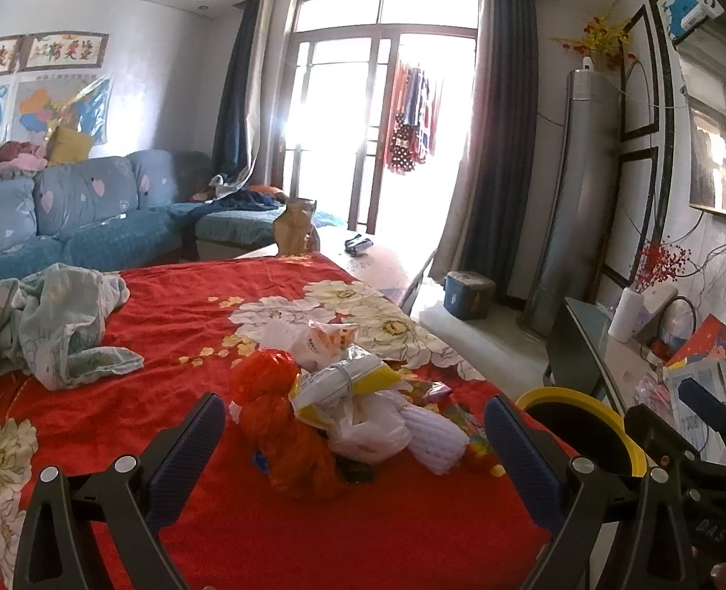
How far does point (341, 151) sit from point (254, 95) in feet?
3.177

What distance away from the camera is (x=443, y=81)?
7.995 feet

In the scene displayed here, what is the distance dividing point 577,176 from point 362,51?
79.15 inches

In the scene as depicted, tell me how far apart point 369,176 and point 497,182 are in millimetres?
1112

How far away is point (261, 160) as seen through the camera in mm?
2610

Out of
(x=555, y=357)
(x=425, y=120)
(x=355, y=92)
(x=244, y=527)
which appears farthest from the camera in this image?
(x=425, y=120)

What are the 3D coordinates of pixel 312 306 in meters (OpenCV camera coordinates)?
(-0.086, 0.020, 0.534)

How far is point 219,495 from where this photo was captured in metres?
0.195

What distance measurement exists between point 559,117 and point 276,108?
234.4 centimetres

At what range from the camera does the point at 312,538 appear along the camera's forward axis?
0.583 ft

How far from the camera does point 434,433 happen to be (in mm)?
256

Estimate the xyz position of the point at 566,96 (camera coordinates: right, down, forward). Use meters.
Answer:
(1.344, -1.324, 1.471)

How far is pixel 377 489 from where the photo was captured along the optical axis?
0.749ft

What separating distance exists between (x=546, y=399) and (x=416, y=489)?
1.212ft

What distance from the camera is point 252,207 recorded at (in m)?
2.128

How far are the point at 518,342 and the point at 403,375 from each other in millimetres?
1625

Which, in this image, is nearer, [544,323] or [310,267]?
[310,267]

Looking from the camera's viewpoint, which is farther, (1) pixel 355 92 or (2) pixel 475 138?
(1) pixel 355 92

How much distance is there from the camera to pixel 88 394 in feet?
0.814

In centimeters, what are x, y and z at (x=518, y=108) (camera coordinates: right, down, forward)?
(104.4, -126.3, 168.1)

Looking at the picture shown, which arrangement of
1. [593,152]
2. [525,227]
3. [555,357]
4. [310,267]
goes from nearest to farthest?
[310,267] → [555,357] → [593,152] → [525,227]

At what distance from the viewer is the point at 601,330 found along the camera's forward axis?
0.988 m

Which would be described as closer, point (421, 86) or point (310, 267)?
point (310, 267)
